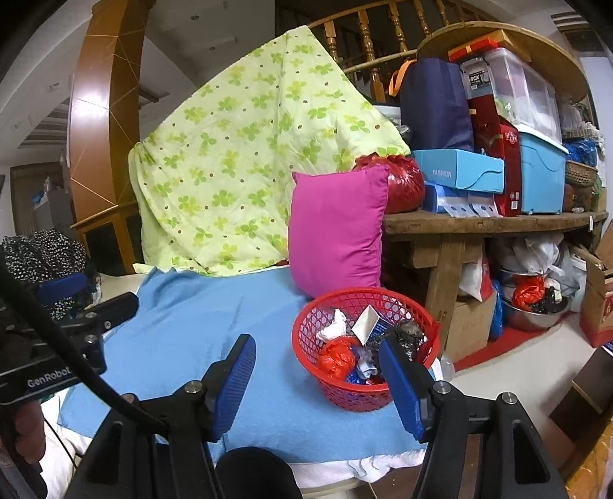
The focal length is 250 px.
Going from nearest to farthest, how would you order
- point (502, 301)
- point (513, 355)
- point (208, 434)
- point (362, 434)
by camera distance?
point (208, 434), point (362, 434), point (513, 355), point (502, 301)

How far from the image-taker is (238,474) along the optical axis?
24.7 centimetres

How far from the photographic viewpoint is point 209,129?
3.869 feet

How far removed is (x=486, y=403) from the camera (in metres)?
0.061

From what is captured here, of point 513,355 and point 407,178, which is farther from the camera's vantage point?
point 513,355

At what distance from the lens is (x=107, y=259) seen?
1087mm

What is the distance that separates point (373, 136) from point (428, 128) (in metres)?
0.193

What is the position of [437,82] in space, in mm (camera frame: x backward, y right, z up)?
(-569, 406, 549)

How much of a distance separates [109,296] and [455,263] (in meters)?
1.420

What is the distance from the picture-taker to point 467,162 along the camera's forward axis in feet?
1.764

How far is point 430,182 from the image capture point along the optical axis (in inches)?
26.05

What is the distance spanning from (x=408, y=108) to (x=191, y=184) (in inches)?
43.48

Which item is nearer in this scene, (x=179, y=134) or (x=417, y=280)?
(x=417, y=280)

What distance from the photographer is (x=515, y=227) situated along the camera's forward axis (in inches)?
23.55

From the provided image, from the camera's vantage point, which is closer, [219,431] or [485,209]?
[219,431]

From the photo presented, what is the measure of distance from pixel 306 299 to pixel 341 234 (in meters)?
0.270

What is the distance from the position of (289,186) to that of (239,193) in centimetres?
32.8

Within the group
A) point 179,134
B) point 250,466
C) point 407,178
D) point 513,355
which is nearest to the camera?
point 250,466

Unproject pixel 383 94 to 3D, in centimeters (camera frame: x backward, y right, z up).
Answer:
(-126.0, 46.3, 98.0)

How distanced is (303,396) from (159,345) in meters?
0.464

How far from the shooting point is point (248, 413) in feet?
1.200

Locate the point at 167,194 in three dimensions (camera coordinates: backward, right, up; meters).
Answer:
(-1.189, -0.773, 0.318)

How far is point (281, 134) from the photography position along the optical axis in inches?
40.07
